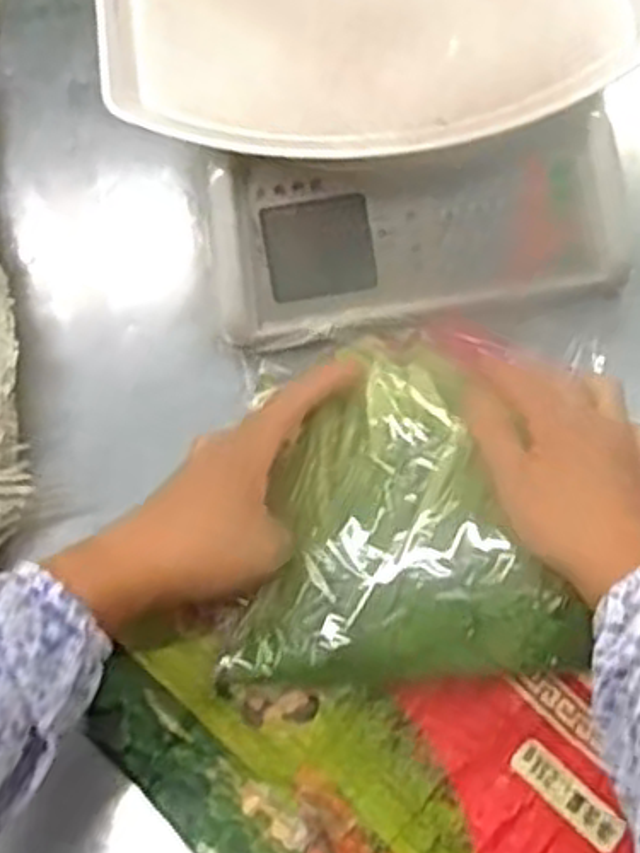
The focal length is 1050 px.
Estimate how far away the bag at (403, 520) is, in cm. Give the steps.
Edges: (226, 628), (590, 625)
Real size ≈ 18.7 cm
Apparent size = sqrt((590 - 226)^2 + (628 - 625)^2) = 364 px
Distance from the camera = focal length * real size / apparent size = 1050 * 18.7 / 364 = 53.9 cm
